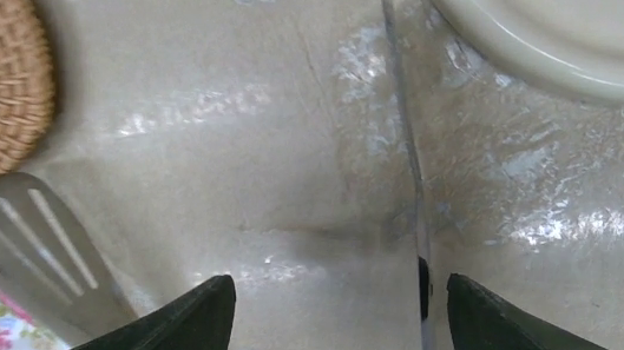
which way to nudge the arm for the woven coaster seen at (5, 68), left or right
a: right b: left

b

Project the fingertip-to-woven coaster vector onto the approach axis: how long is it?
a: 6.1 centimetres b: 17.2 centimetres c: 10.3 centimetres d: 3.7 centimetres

a

